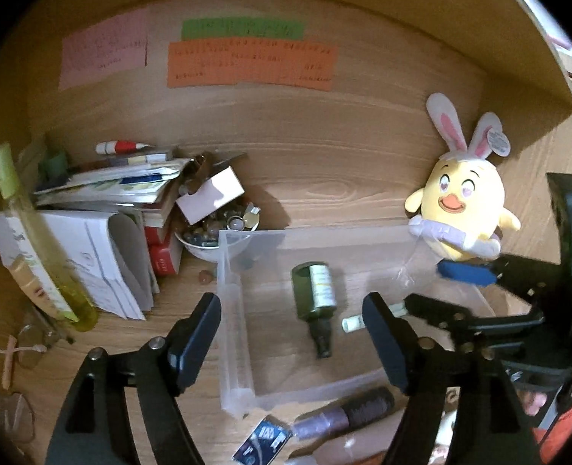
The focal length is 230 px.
closest to lens, pixel 165,135 or pixel 323,338 = pixel 323,338
pixel 303,270 z-depth (metres) = 0.232
straight-line distance pixel 341,244 to pixel 274,415 (metres) = 0.193
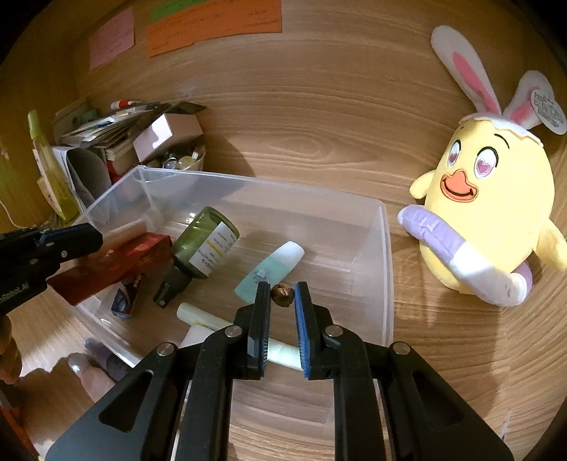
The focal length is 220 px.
closest to lens, pixel 237,187 or pixel 244,117 = pixel 237,187
pixel 248,295 z-depth (metres) = 0.169
straight-line distance pixel 158,243 to pixel 139,187 (metres) = 0.086
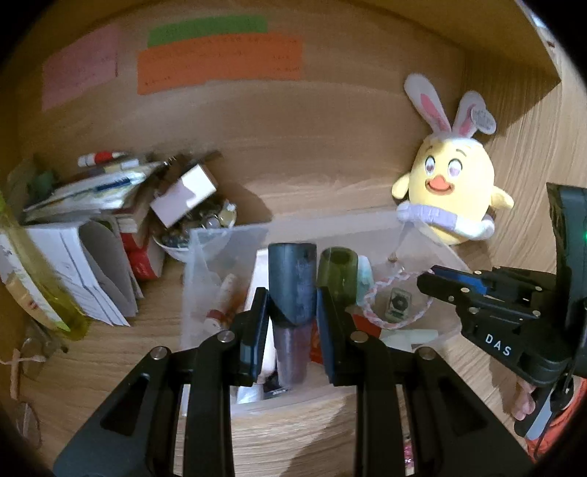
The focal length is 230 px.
closest to lens, pixel 341,342 or pixel 288,260 = pixel 341,342
pixel 157,327 z-depth (metres) = 0.195
straight-line distance pixel 341,342 to pixel 457,131 (metres) = 0.369
